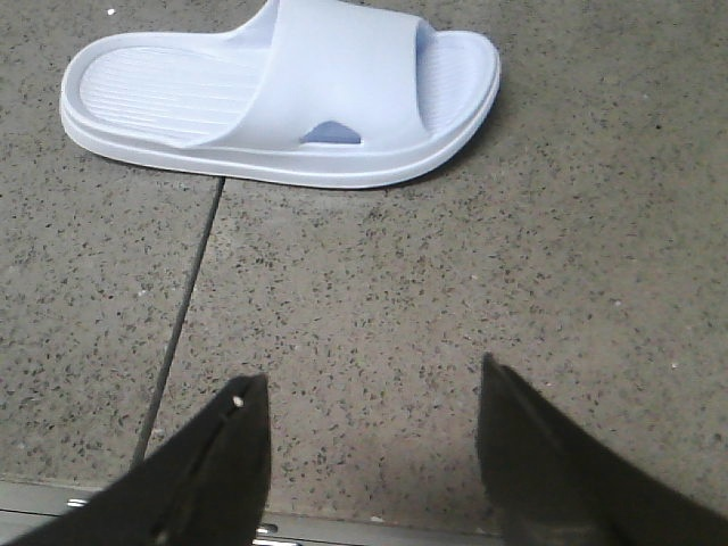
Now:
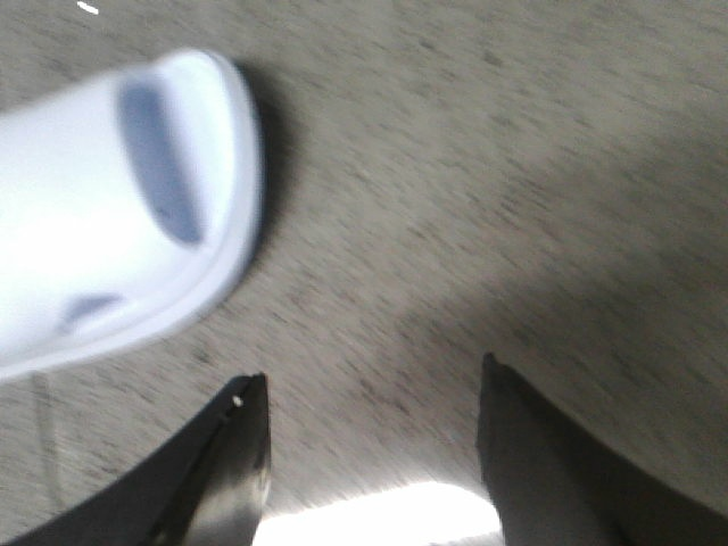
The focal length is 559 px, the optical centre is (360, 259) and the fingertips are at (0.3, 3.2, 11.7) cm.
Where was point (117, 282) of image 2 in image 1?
[367, 126]
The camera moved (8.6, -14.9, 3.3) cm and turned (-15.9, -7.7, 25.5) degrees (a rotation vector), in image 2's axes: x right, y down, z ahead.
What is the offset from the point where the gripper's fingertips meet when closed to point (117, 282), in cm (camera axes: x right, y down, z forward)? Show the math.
In image 1: (367, 126)
Lens distortion: small
Without the rotation = (367, 126) rotated by (15.9, 7.7, -25.5) degrees = (344, -56)
Shift in y = -56 - 282 = -338 px
Pixels from centre = -56 - 259 = -315 px
Depth = (focal length · move down - pixels from centre · move ahead) / shift = (559 · (-14.9) - (-315) · 3.3) / (-338) = (-8329.1 - (-1039.5)) / (-338) = -7289.6 / (-338) = 21.6 cm
Right of the camera = (x - centre x) · depth / focal length = (117 - 360) · 21.6 / 559 = -9.4 cm
Down from the camera = (y - centre y) · depth / focal length = (282 - 259) · 21.6 / 559 = 0.9 cm
Offset = (right, down, depth) - fingertips = (-9.4, 0.9, 21.6) - (0.3, 3.2, 11.7) = (-9.7, -2.3, 9.9) cm
Would the fingertips close on that exact spot? no
